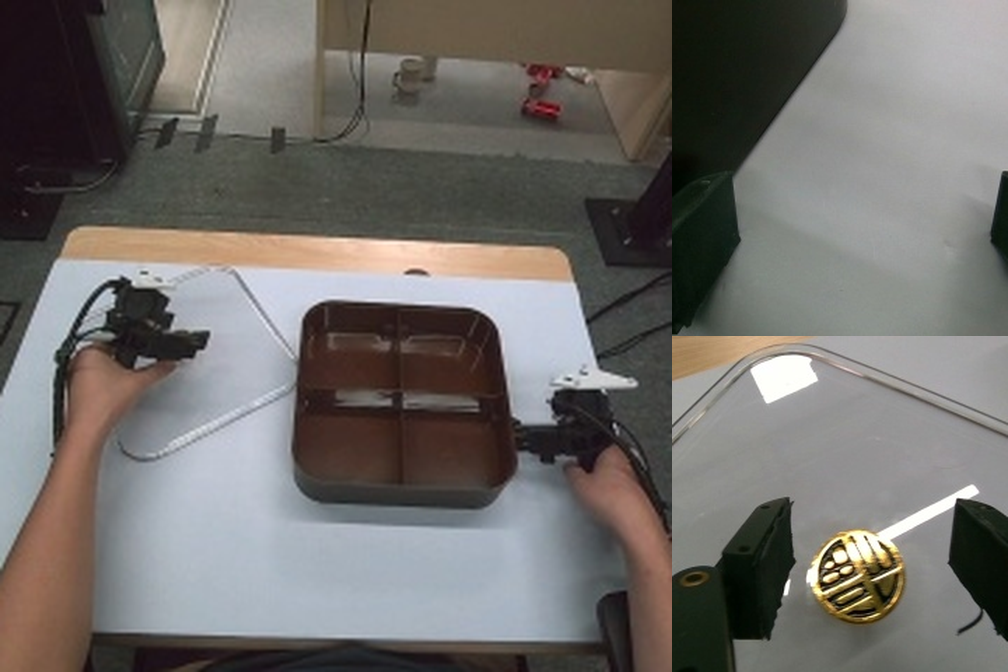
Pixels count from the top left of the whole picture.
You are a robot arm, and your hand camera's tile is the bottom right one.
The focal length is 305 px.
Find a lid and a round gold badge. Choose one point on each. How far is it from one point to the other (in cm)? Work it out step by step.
Lid: at (829, 441), depth ≈ 17.5 cm
Round gold badge: at (858, 576), depth ≈ 13.8 cm
Gap across the image ≈ 7.0 cm
Depth gap = 17.5 − 13.8 = 3.7 cm
Distance = √(gap across the image² + depth gap²) = √(7.0² + 3.7²) = 7.9 cm
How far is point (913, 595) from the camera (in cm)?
14.1
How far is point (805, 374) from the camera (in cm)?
19.8
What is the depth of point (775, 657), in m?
0.13
